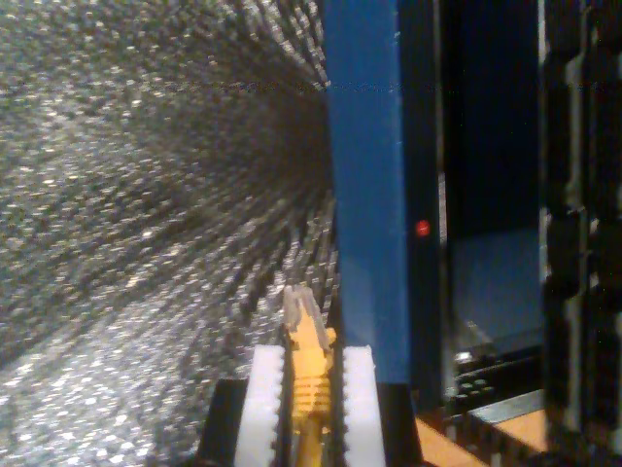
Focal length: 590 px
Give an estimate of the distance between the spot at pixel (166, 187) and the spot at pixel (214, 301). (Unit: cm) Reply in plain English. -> About 6.9 centimetres, straight-line.
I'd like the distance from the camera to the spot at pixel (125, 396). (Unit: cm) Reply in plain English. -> About 31.8 centimetres from the camera.
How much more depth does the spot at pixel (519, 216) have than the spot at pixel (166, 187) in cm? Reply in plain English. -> Looks like 12.5 centimetres.
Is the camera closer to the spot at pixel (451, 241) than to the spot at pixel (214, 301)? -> Nope
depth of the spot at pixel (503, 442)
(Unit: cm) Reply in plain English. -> Depth: 39.3 centimetres.
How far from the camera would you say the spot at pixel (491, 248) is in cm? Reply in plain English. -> 44.2 centimetres from the camera.
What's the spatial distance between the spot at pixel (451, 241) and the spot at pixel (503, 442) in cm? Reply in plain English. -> ~13.7 centimetres
